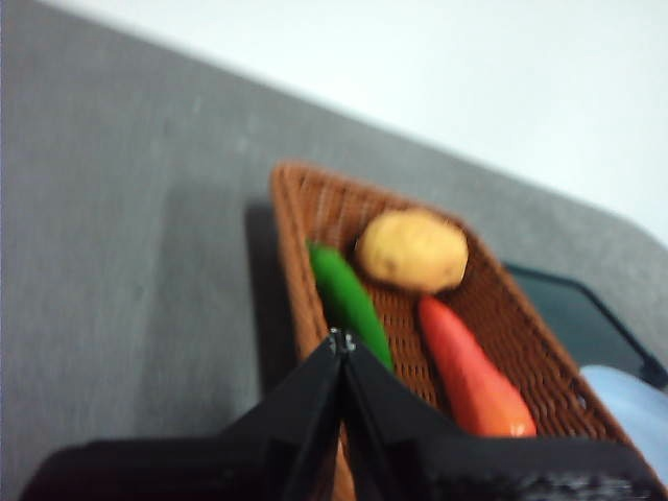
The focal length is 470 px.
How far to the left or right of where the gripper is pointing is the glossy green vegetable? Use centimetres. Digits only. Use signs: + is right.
+0.5
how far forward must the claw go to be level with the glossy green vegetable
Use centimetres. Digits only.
14.9
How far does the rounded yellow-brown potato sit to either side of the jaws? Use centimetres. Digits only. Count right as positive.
+5.2
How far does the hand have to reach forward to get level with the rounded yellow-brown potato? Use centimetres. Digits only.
20.9
